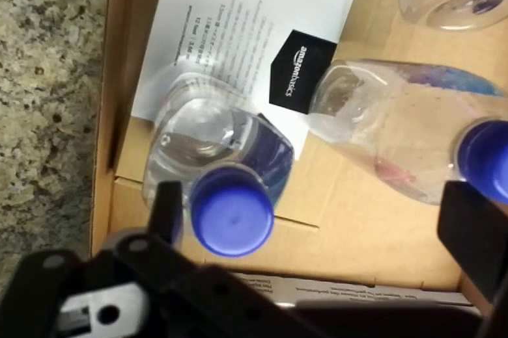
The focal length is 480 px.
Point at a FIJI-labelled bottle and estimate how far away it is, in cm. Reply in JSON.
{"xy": [417, 120], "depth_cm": 21.7}
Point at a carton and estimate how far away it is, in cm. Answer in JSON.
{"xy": [356, 236], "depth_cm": 40.3}
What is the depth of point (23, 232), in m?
0.382
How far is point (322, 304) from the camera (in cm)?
9.7
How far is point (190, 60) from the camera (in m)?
0.330
